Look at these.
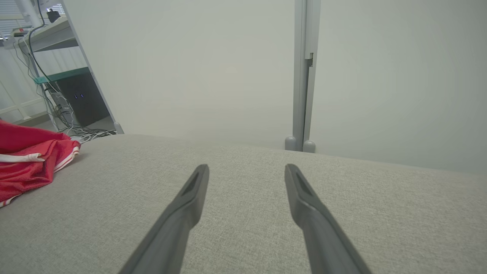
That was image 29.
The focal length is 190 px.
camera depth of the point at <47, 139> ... 393 millimeters.
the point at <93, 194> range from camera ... 283 millimeters.
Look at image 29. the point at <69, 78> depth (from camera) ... 1604 millimeters.
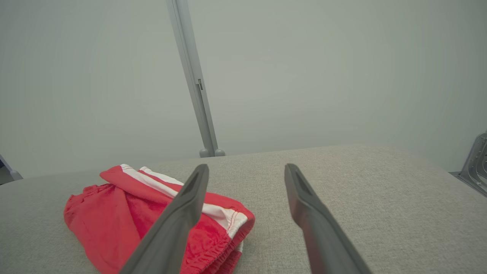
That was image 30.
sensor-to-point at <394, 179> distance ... 283 millimeters.
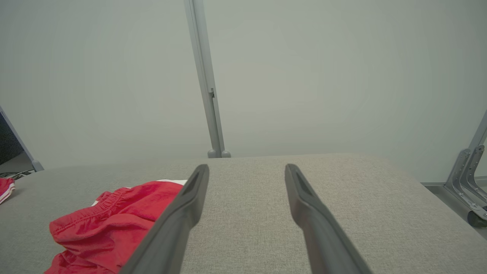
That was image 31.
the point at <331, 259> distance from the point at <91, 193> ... 495 millimeters.
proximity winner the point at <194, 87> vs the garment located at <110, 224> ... The garment located at <110, 224>.
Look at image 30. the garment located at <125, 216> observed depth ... 221 millimeters.
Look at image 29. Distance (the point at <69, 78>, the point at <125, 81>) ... 1281 millimeters.
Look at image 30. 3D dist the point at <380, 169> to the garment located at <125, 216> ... 382 millimeters.
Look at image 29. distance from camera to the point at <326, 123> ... 579 millimeters.
